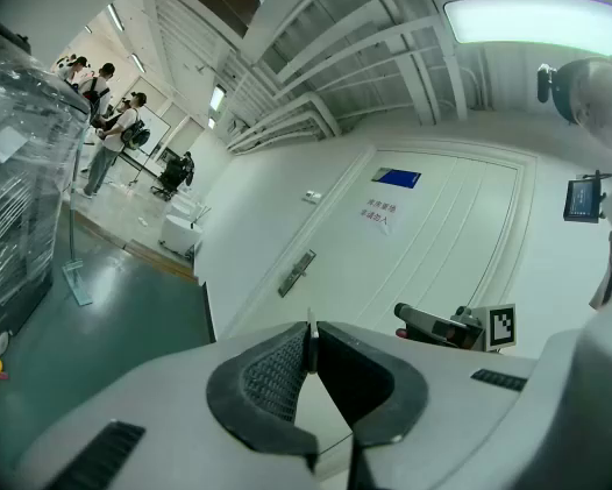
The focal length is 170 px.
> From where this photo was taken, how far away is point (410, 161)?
I'd estimate 915 mm.
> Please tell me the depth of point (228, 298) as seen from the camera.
1470 mm.
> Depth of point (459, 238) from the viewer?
That's 586 mm.
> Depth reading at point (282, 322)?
It's roughly 981 mm from the lens.
